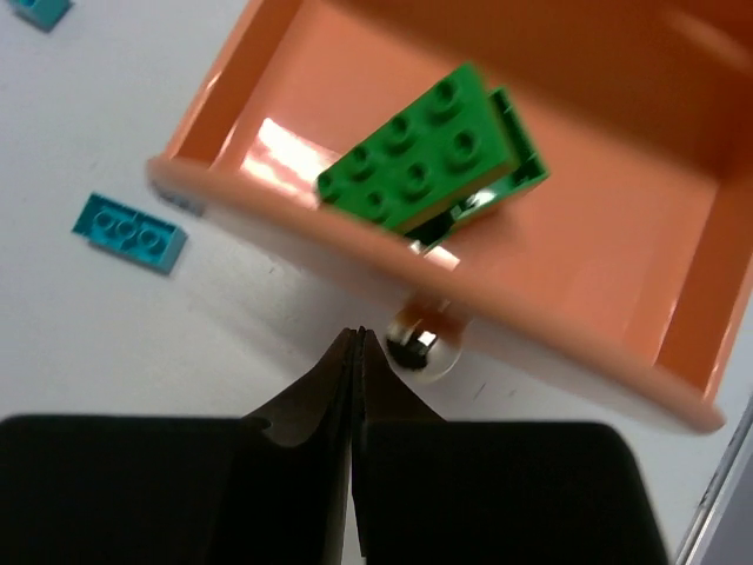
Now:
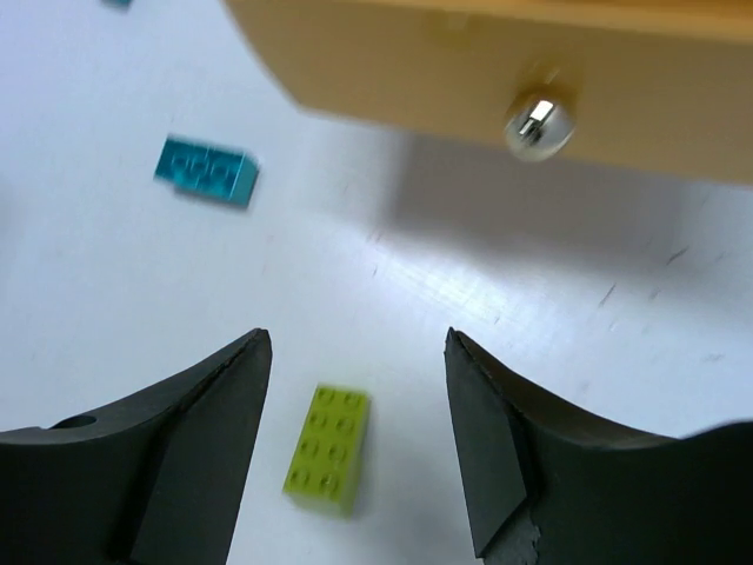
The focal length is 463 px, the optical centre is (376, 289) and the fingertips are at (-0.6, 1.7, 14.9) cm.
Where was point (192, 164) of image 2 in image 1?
[119, 223]
